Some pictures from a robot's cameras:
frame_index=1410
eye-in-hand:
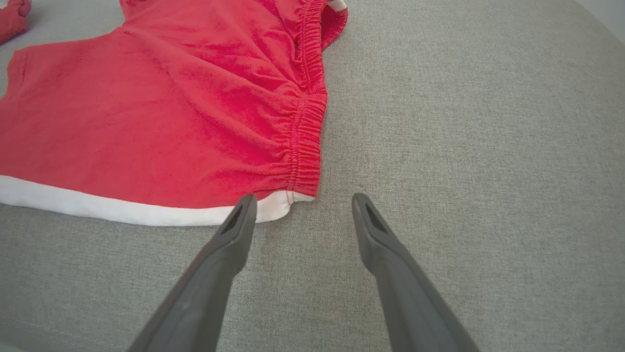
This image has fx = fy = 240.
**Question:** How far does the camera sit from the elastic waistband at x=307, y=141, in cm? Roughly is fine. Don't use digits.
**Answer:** thirteen centimetres

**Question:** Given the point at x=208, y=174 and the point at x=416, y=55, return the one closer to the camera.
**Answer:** the point at x=208, y=174

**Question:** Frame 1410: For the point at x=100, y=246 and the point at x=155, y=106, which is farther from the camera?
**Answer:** the point at x=155, y=106

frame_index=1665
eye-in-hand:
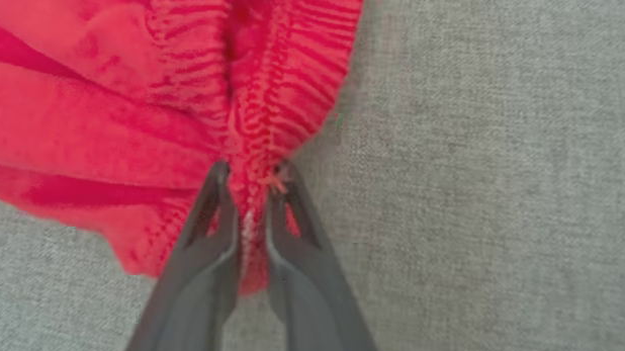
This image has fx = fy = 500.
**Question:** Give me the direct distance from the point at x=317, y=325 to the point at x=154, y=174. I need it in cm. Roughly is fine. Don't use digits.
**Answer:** six centimetres

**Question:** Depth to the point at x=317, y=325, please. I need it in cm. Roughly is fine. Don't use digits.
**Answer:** seven centimetres

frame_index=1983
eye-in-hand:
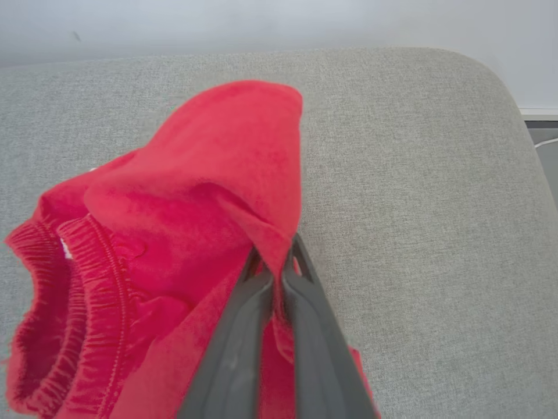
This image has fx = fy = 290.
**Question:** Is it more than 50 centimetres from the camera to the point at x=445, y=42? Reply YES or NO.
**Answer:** NO

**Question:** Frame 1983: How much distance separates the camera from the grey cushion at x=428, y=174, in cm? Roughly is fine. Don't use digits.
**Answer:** twenty-two centimetres

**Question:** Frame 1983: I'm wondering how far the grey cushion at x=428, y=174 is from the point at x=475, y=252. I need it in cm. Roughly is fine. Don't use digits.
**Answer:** seven centimetres

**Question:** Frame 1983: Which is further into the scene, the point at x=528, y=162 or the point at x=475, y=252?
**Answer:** the point at x=528, y=162

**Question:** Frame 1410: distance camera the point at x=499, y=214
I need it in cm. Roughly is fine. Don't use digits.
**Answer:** fourteen centimetres

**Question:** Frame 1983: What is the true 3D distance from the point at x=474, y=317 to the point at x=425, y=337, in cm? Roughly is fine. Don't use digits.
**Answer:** four centimetres

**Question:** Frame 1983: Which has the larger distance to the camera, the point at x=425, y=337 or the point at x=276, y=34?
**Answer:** the point at x=276, y=34

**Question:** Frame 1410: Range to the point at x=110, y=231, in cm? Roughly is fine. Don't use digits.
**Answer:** fifteen centimetres

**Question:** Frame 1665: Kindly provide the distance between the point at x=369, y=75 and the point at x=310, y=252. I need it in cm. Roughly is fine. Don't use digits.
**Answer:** six centimetres

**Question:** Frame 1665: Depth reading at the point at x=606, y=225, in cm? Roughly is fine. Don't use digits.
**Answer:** eleven centimetres

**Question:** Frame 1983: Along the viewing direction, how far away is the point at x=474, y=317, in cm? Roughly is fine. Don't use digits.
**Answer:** nineteen centimetres

